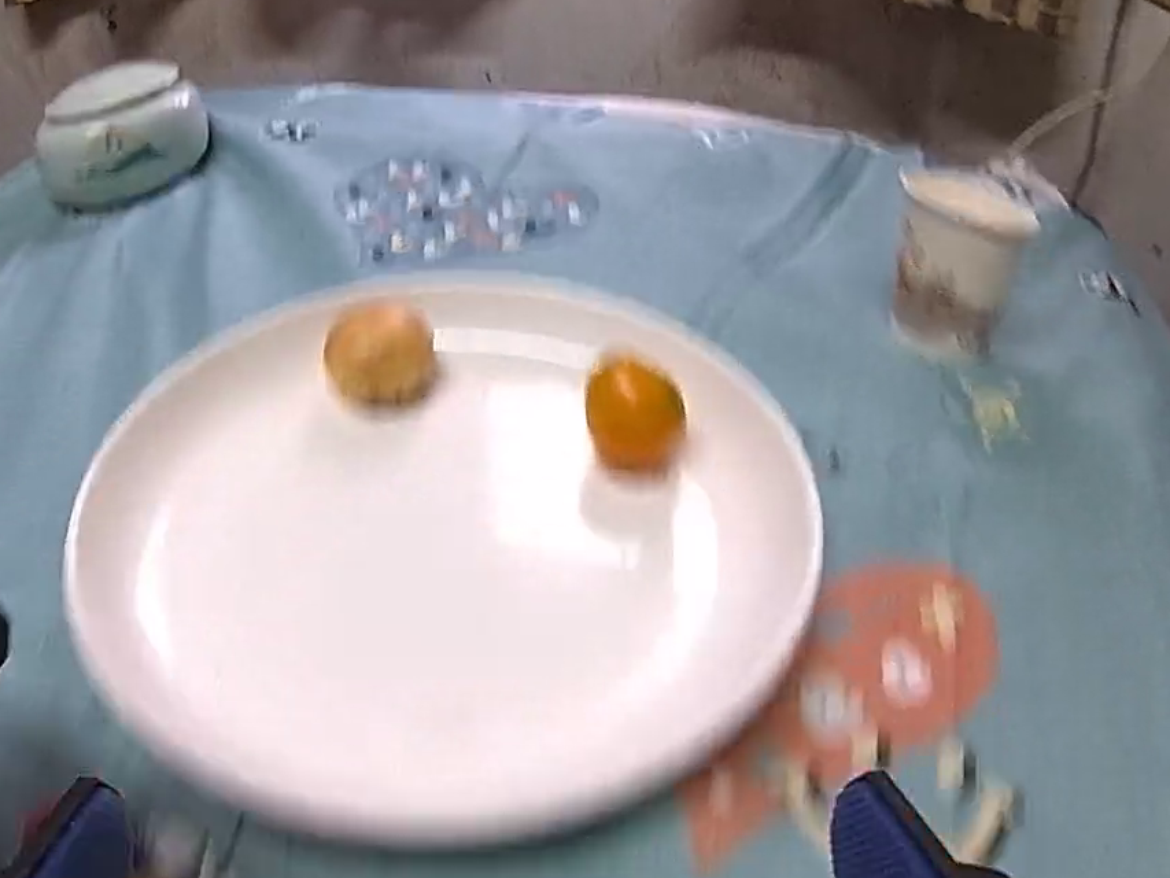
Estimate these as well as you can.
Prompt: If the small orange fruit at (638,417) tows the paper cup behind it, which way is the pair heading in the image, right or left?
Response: left

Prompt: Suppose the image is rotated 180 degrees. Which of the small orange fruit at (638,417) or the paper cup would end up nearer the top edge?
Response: the small orange fruit

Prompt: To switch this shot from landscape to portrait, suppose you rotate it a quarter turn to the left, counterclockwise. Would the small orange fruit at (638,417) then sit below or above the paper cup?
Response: below

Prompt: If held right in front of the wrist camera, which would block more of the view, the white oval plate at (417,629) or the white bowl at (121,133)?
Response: the white oval plate

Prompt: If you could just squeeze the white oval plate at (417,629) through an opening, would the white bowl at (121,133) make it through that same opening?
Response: yes

